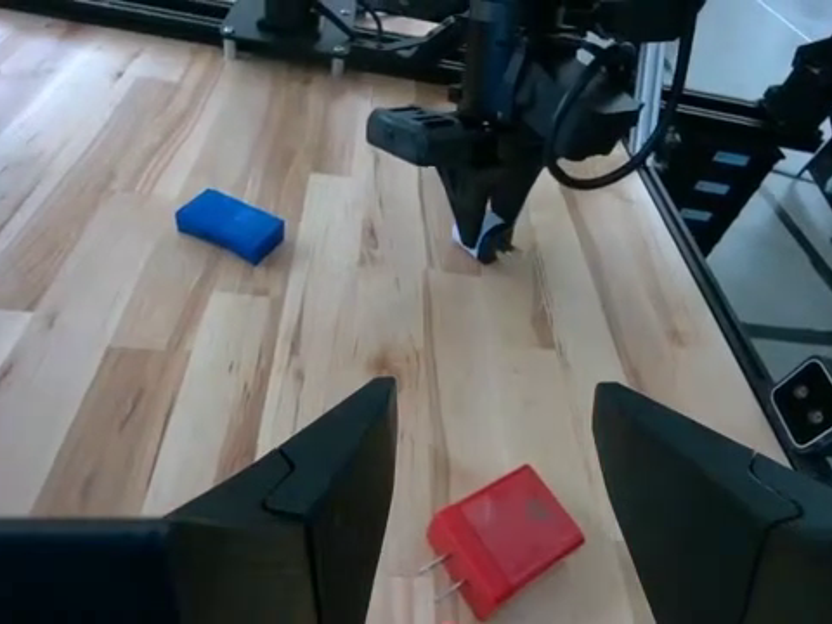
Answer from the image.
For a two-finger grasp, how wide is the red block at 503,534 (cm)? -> It's about 5.9 cm across.
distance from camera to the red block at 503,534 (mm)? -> Its depth is about 246 mm.
